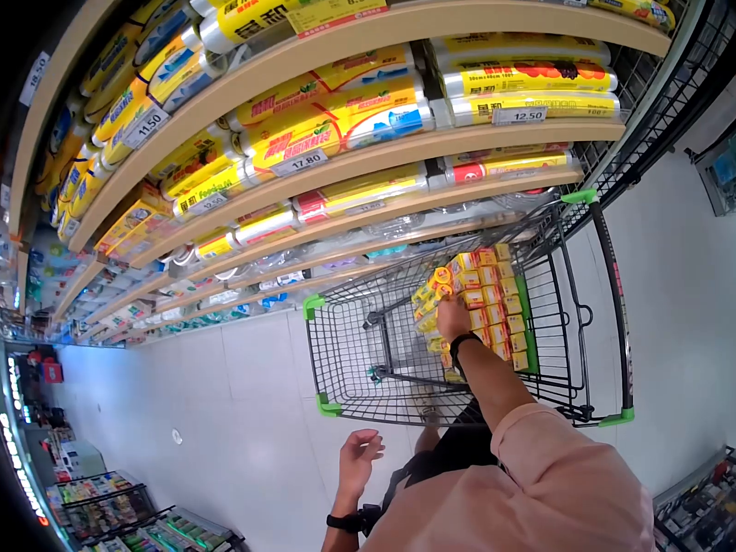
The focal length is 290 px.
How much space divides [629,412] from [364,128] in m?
0.737

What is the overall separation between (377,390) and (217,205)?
2.674 ft

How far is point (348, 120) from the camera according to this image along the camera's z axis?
0.381 metres

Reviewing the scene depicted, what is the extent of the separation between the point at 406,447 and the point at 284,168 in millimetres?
1368

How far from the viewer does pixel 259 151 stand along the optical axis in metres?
0.426

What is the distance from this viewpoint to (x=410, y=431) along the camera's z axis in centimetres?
138.1

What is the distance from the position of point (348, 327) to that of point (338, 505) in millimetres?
715

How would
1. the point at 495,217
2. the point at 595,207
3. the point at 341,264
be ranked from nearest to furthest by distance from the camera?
the point at 595,207, the point at 495,217, the point at 341,264

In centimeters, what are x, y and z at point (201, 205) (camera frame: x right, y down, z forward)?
(-32.7, -13.7, 47.3)

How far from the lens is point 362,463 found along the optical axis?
41.6 centimetres

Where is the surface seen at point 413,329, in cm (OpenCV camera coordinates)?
(16.4, 19.2, 100.5)

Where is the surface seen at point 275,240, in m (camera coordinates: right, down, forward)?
(-0.243, -0.094, 0.718)

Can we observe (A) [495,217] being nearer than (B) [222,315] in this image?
Yes

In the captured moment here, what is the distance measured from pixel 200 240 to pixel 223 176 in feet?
1.177

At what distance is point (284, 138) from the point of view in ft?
1.352

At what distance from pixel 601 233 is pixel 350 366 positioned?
917mm

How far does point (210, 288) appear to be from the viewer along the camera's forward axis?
41.85 inches

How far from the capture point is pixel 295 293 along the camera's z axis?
1.397 metres

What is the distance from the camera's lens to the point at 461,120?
1.157 feet

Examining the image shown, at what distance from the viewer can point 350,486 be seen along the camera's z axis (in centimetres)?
38.7

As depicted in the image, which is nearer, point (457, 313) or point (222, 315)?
point (457, 313)

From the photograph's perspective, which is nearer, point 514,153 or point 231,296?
point 514,153

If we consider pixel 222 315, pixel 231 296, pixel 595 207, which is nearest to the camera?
pixel 595 207
